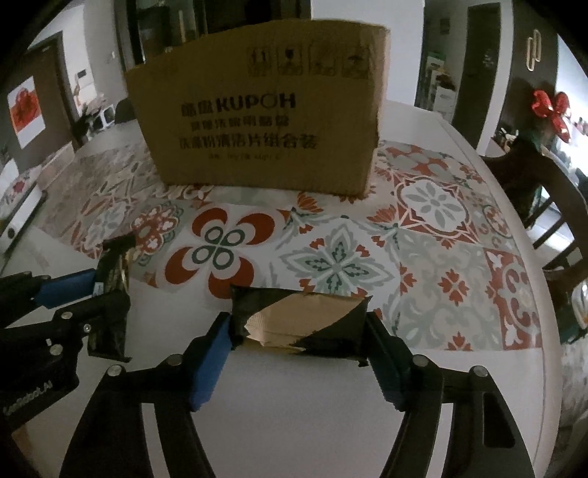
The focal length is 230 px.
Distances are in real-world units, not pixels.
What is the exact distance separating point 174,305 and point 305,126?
6.28 inches

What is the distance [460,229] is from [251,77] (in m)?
0.217

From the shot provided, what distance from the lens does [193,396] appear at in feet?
0.191

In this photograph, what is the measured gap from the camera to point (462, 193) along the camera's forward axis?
0.675 ft

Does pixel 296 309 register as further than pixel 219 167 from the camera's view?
No

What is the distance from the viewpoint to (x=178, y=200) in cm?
21.2

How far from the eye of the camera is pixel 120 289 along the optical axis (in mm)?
108

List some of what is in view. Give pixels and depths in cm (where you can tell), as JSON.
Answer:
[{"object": "cloth", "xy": [422, 257], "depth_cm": 15.5}, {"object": "dark wooden chair", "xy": [561, 191]}, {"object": "red bow", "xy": [551, 110]}, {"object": "brown cardboard box", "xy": [264, 121], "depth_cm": 15.2}]

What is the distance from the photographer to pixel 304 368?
113 mm

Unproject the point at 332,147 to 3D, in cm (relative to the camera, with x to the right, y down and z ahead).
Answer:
(2.7, -8.2, 16.0)

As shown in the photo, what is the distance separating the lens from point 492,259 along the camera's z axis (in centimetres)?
14.9

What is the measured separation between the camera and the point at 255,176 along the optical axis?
200 millimetres

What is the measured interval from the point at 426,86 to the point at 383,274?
147.88 inches

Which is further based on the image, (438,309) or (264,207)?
(264,207)

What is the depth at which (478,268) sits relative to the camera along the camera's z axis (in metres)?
0.145

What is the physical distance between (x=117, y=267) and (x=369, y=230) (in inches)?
7.37

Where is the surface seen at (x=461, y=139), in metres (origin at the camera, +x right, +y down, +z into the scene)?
(0.319, -0.221, 0.314)

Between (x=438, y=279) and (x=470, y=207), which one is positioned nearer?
(x=438, y=279)
